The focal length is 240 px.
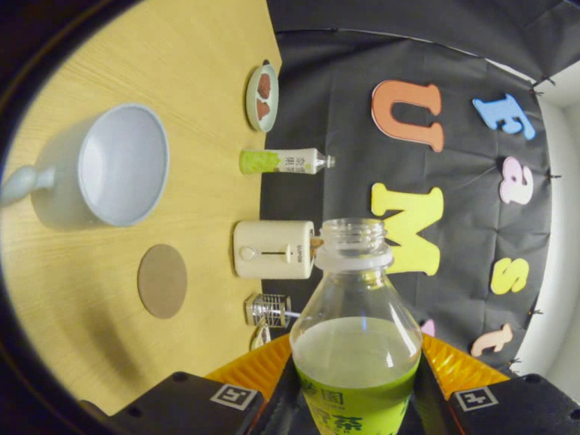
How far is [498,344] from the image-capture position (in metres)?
0.690

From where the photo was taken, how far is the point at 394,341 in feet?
0.281

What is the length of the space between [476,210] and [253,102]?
2.792 feet

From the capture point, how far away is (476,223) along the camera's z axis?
2.323 feet

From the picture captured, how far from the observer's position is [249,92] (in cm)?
51.6

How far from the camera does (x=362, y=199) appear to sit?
0.731 metres

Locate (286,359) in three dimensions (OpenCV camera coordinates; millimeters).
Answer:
(-8, 85, 108)

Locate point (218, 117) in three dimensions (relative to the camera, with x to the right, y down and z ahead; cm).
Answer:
(-16.7, -23.8, 45.8)

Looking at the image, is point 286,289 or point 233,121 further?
point 286,289

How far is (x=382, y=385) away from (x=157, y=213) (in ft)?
1.138

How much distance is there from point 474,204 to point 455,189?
0.112 metres

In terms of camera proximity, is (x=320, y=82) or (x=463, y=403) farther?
(x=320, y=82)

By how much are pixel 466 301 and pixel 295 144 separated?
0.944 meters

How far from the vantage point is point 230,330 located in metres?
0.522

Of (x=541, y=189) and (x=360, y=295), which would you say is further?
(x=541, y=189)

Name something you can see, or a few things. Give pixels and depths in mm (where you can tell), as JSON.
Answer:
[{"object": "cream toaster", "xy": [273, 249], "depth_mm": 492}, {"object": "wooden table", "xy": [97, 334]}, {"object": "small dish", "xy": [262, 96], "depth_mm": 555}, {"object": "white cup", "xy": [121, 165]}, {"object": "round brown coaster", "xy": [162, 280], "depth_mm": 320}, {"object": "clear bottle", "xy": [355, 350]}]

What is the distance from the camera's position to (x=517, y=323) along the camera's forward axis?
27.42 inches

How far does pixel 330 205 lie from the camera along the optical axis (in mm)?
736
